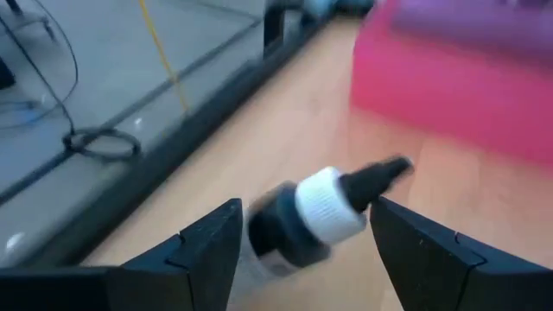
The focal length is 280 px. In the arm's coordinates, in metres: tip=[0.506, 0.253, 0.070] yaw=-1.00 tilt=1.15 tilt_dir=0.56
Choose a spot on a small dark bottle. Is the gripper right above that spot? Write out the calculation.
Small dark bottle: pixel (315, 215)
Spot straight below the gripper: (304, 207)
Error right in the image: about 0.001 m
Error up in the image: about -0.013 m
Image right, in the arm's axes = (cos(yaw), sin(yaw)) = (cos(-1.00), sin(-1.00)) = (0.540, -0.841)
Image up, in the arm's axes = (-sin(yaw), cos(yaw)) = (0.841, 0.540)
Move = error right * image right + error up * image up = 0.001 * (0.540, -0.841) + (-0.013) * (0.841, 0.540) = (-0.010, -0.008) m
New position = tip + move = (0.506, 0.253) + (-0.010, -0.008) = (0.496, 0.245) m
Distance to move = sqrt((-0.010)^2 + (-0.008)^2) = 0.013 m
Lined up (within 0.02 m)? 0.013 < 0.02, so yes
